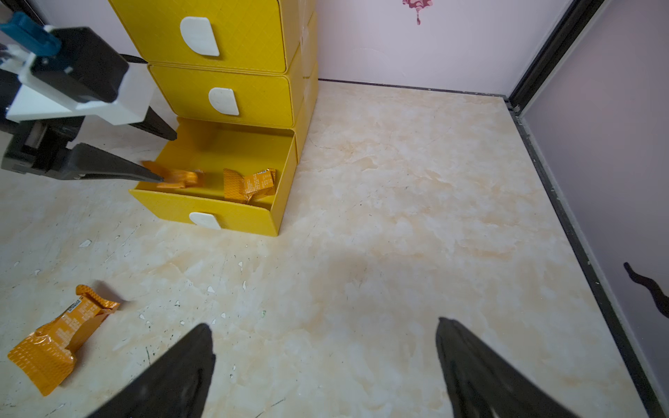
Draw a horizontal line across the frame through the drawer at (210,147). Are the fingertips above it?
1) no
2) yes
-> 1)
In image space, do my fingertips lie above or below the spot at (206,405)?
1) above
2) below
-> 1)
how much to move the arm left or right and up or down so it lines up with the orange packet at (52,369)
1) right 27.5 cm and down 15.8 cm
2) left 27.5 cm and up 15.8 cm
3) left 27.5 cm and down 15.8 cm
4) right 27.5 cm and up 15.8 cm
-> 3)
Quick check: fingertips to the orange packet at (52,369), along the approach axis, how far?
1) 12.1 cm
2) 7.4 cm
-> 2)
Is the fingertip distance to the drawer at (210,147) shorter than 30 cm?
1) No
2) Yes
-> 1)
